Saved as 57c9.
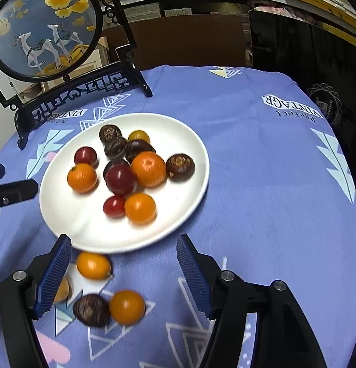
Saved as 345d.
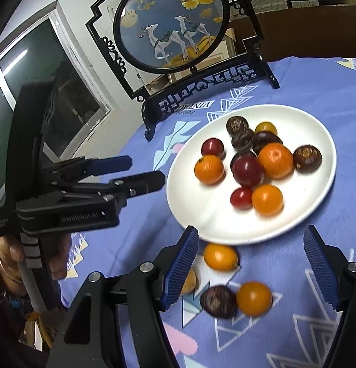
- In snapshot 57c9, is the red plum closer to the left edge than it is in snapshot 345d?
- yes
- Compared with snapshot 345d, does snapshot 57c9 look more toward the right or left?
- right
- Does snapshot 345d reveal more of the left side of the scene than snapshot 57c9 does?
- yes
